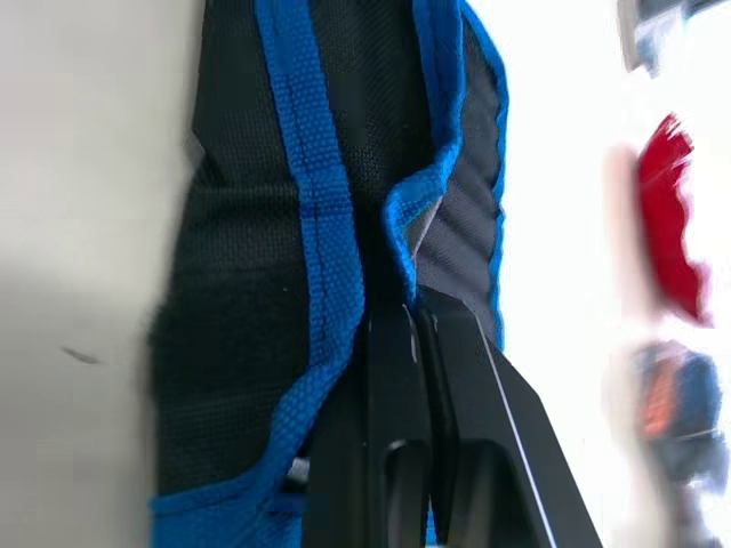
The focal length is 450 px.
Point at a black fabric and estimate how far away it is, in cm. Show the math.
Location: (237, 293)
Endpoints: (176, 247), (300, 247)
Apparent size = 300 - 176 = 124 px
Actual size ≈ 2.6 cm
Distance from the camera = focal length * actual size / apparent size = 450 * 2.6 / 124 = 9.4 cm
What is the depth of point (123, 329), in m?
0.08
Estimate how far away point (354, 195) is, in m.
0.10
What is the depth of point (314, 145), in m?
0.10
